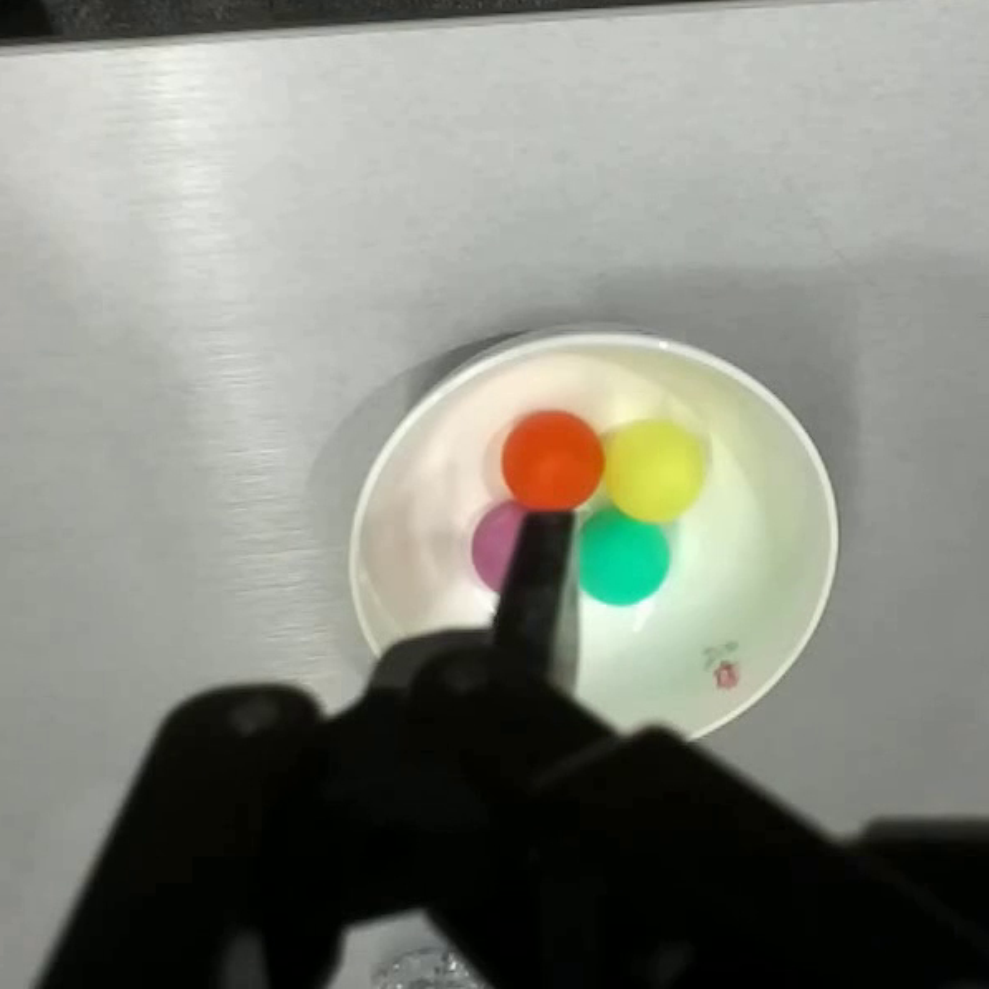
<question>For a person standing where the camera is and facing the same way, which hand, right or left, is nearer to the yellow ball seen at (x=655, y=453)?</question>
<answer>right</answer>
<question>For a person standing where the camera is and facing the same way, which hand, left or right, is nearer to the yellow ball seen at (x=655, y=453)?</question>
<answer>right</answer>
